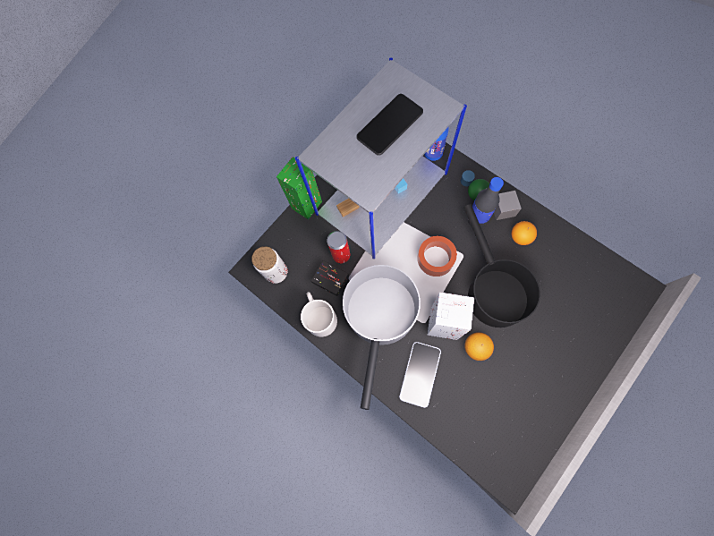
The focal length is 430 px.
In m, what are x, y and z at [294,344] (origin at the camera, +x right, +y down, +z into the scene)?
(-0.297, 0.367, 2.061)

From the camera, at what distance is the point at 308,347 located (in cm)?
205.4

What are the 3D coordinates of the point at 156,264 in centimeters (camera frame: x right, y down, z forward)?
(-103.0, -1.8, 221.7)

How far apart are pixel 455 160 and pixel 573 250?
17.15 inches

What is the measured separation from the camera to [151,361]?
2.079 metres

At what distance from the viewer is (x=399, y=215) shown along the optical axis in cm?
129.4

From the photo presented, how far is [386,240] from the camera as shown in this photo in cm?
127.4

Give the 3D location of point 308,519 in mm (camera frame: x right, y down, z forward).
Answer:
(-209, 1075, 1849)

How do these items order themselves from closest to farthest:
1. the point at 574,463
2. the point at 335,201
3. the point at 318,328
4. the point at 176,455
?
the point at 574,463 → the point at 318,328 → the point at 335,201 → the point at 176,455

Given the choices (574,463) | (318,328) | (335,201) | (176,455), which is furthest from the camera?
(176,455)

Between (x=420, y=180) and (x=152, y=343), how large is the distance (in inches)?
61.21

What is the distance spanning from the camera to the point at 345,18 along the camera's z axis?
259.2 centimetres

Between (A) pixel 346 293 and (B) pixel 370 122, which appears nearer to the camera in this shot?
(B) pixel 370 122

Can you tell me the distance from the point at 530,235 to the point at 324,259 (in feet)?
1.921

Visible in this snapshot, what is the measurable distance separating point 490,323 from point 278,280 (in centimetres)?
60.0

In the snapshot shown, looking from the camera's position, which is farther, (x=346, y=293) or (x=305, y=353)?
(x=305, y=353)

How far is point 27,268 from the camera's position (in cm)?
225.1

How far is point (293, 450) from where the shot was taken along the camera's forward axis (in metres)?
1.930

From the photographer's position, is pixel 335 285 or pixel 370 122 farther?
pixel 335 285

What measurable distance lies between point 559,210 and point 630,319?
3.661 ft

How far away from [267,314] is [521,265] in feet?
4.331

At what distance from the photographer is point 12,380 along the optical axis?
2090 millimetres

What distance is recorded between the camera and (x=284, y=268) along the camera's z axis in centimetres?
123.4
